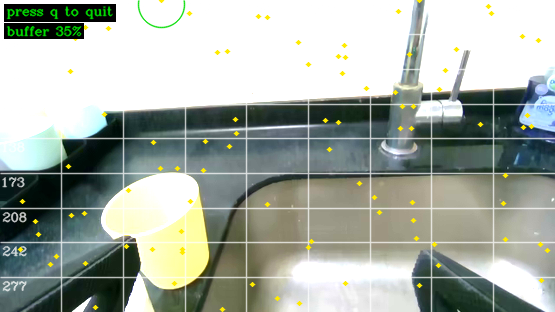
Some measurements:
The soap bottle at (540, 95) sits 442 millimeters from the gripper's fingertips.
